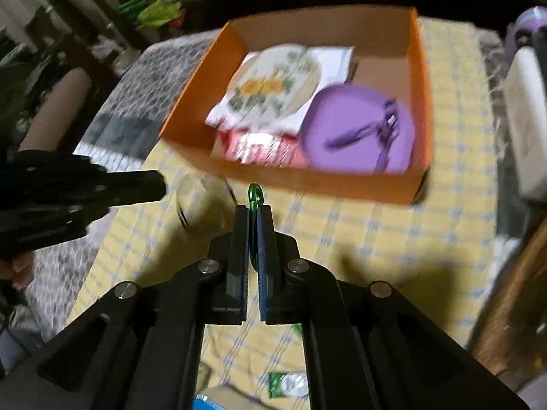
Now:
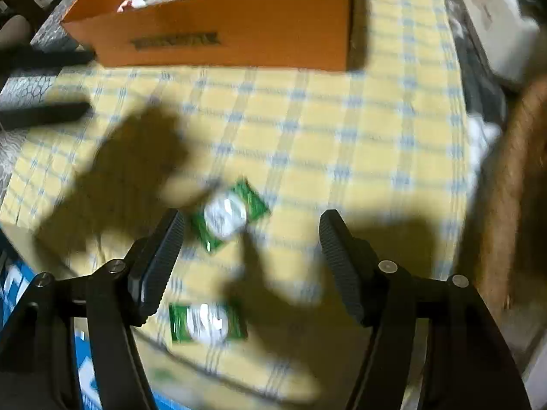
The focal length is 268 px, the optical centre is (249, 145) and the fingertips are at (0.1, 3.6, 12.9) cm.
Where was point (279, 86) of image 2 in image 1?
[360, 217]
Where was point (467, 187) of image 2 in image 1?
[484, 294]
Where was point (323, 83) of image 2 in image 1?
[392, 215]
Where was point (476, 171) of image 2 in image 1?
[493, 281]
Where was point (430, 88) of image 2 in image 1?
[471, 216]
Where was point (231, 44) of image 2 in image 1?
[324, 185]
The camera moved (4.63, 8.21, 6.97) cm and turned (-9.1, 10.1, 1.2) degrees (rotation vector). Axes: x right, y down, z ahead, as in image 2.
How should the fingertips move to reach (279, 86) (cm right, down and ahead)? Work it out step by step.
Match in image 1: (360, 217)
Lens distortion: too large to triangulate
Estimated depth ≈ 22.5 cm
Right of the camera ≈ 2.6 cm
Down from the camera ≈ -5.1 cm
Offset = (right, down, depth) − fingertips = (2.6, -5.1, 22.5) − (0.1, 3.6, 12.9) = (2.5, -8.7, 9.6) cm
Would the fingertips close on that exact spot? no
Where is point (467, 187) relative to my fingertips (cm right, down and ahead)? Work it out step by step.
Match in image 1: (484, 294)
Lens distortion: too large to triangulate
Estimated depth ≈ 14.3 cm
Right of the camera ≈ 15.7 cm
Down from the camera ≈ 3.0 cm
Offset = (right, down, depth) − fingertips = (15.7, 3.0, 14.3) − (0.1, 3.6, 12.9) = (15.6, -0.6, 1.4) cm
Would the fingertips close on that exact spot? no
